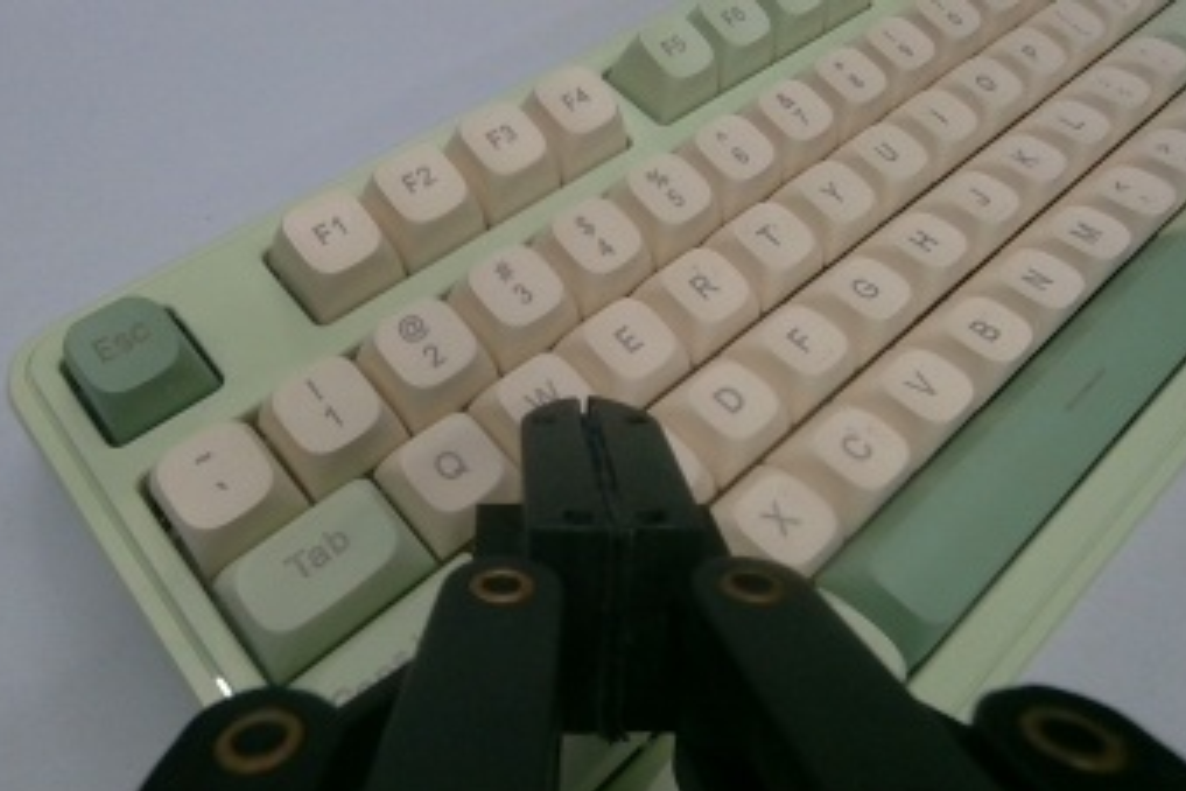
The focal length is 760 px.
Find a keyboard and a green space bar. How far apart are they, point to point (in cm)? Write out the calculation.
Keyboard: pixel (841, 225), depth ≈ 14.7 cm
Green space bar: pixel (918, 565), depth ≈ 11.3 cm
Offset in the image plane ≈ 6.0 cm
Depth offset = 14.7 - 11.3 = 3.4 cm
Straight-line distance = √(offset in the image plane² + depth offset²) = √(6.0² + 3.4²) = 6.9 cm
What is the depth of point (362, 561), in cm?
10.7
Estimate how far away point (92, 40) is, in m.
0.212
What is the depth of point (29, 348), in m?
0.124
